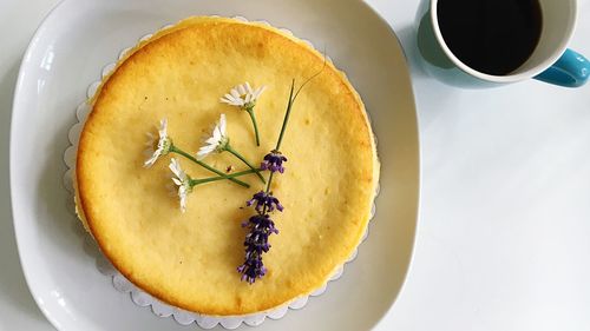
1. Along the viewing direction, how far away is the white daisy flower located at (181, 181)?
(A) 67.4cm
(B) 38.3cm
(A)
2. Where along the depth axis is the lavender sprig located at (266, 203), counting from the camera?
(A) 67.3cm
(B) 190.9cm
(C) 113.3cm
(A)
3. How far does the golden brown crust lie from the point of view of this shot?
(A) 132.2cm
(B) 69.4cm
(B)
